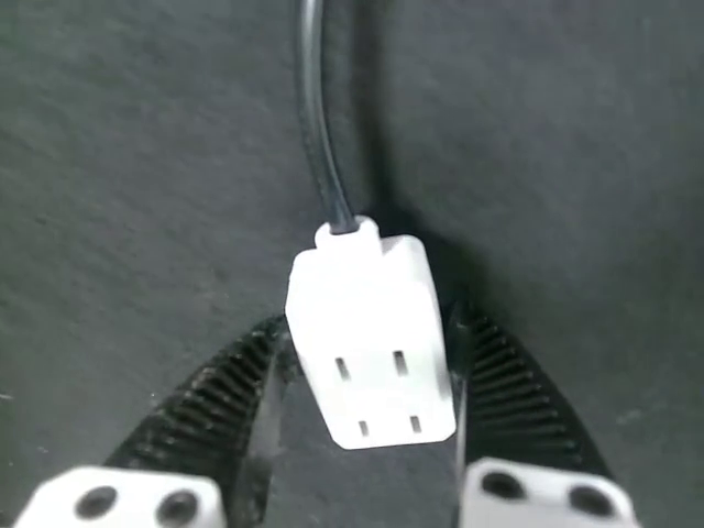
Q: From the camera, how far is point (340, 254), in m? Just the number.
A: 0.111
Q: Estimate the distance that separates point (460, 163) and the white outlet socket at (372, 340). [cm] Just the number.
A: 4.4
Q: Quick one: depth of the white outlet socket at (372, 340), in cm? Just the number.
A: 10.9
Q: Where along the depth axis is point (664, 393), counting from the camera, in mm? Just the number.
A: 145
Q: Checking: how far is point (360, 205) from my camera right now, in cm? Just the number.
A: 12.3
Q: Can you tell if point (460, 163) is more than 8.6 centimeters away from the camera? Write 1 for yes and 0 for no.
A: 1
